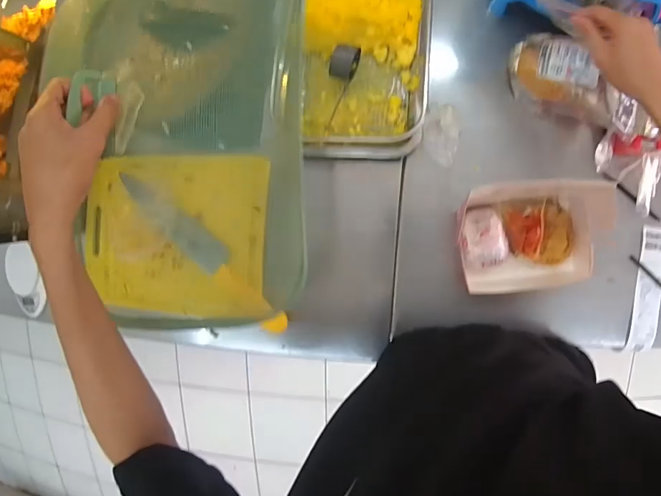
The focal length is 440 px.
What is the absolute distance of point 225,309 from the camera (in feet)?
2.158

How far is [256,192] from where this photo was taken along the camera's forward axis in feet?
2.163

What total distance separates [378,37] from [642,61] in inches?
14.33

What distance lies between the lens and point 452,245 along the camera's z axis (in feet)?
2.006

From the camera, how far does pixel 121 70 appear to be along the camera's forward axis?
24.68 inches

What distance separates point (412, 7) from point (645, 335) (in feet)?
2.114

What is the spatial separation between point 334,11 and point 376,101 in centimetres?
15.3

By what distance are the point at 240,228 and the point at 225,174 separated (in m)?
0.087

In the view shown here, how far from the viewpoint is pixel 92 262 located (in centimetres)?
70.8

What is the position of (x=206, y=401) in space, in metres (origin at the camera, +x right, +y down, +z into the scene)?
(-0.508, 0.581, 1.606)

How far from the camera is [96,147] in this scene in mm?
306

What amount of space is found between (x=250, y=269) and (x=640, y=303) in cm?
62.7

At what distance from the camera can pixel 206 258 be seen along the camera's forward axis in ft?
2.186

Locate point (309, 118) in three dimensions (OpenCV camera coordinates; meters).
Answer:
(-0.037, -0.188, 0.626)

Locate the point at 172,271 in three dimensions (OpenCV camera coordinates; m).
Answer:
(-0.257, 0.034, 0.675)

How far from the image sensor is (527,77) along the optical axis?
1.791 ft

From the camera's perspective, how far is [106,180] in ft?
2.270
